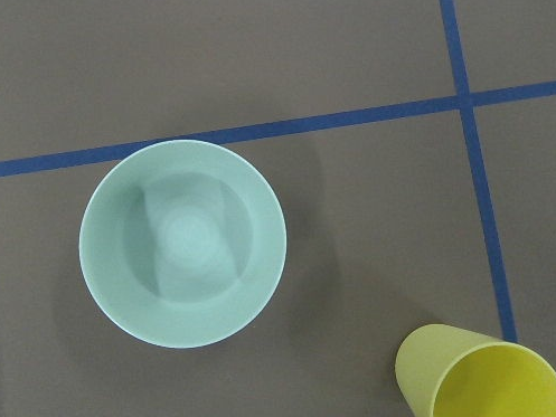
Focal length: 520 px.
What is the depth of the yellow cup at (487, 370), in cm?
30.1
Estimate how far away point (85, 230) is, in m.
0.295
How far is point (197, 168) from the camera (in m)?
0.336
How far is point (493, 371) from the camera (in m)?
0.321
